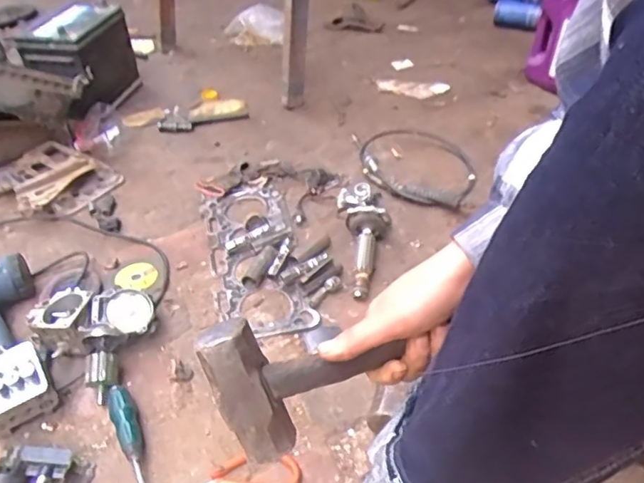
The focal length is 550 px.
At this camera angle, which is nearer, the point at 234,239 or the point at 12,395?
the point at 12,395

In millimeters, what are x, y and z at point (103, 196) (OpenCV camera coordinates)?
(-377, -77, 924)

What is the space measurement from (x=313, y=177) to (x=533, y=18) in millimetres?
1041

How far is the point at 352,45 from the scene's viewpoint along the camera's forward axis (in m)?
1.499

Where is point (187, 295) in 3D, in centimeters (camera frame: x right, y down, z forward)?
(-19.7, 7.9, 78.8)

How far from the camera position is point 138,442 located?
597 millimetres

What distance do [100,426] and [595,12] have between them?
63.6 centimetres

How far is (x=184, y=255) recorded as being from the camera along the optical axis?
85.2 cm

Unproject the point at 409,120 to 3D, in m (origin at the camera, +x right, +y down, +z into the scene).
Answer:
(0.189, -0.261, 1.196)

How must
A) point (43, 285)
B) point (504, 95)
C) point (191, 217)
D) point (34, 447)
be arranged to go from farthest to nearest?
1. point (504, 95)
2. point (191, 217)
3. point (43, 285)
4. point (34, 447)

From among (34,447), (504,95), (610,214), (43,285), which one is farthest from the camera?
(504,95)

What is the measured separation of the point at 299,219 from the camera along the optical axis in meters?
0.915

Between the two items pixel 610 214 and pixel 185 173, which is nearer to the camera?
pixel 610 214

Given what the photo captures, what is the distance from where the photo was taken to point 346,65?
140.7 cm

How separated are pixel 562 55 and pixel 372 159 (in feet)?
2.129

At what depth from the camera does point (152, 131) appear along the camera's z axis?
1087 mm

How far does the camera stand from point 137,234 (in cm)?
87.8

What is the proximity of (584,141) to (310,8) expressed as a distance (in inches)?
54.68

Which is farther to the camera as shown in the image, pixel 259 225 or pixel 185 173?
pixel 185 173

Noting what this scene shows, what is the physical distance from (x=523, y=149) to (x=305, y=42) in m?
1.072

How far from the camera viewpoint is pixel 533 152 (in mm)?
396

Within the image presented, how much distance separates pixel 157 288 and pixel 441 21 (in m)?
1.304

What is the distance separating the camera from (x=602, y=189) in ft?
0.709
